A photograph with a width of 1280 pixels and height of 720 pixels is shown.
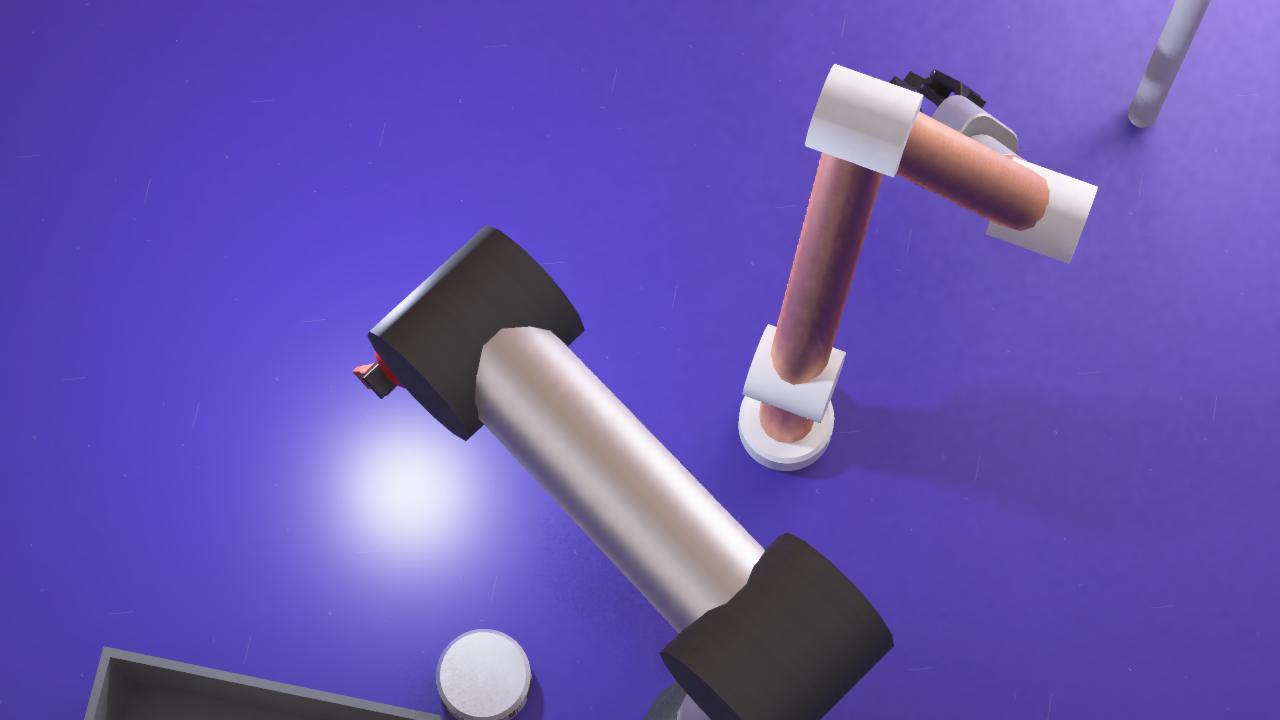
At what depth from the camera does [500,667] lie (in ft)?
8.207

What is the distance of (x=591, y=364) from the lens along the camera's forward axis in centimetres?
262.2

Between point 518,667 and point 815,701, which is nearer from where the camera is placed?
point 815,701

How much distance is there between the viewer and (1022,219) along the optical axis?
2.241 meters

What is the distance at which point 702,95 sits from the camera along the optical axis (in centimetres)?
270.3

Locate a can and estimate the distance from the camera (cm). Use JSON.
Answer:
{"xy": [483, 676], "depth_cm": 249.9}

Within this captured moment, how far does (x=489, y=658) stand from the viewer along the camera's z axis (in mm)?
2504

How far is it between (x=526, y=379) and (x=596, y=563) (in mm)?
589

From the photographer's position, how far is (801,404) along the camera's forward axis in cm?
241.7

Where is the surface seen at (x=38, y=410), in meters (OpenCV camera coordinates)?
(-0.562, 0.047, 2.610)

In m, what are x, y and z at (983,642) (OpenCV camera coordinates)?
(0.313, 0.257, 2.543)

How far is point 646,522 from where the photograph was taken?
1940 millimetres

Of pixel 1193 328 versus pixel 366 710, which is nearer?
pixel 366 710

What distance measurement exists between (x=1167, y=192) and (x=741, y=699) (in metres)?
1.000

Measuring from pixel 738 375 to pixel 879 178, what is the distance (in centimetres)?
47.4

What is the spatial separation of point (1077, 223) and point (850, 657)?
0.516 meters

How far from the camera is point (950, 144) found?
2.172 meters

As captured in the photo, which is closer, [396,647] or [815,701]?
[815,701]
